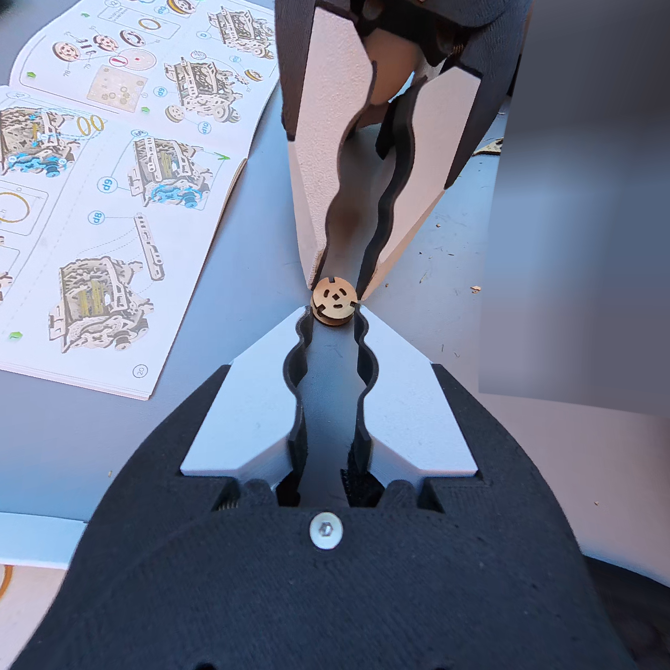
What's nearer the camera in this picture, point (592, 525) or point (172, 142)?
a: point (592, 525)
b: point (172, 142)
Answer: a
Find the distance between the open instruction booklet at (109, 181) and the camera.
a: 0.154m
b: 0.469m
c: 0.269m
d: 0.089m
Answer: a
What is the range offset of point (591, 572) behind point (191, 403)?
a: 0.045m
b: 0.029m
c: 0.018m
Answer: a
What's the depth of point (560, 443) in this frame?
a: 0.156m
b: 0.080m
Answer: a
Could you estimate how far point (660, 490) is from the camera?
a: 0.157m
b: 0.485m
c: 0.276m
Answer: a
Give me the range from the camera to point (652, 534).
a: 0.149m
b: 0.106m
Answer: a
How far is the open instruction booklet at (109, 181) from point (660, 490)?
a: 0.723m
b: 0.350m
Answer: b
